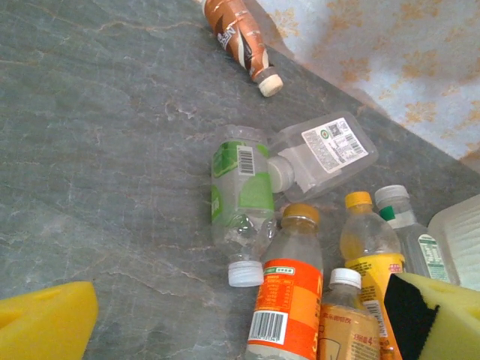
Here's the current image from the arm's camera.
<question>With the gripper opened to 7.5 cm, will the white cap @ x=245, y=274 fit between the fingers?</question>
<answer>yes</answer>
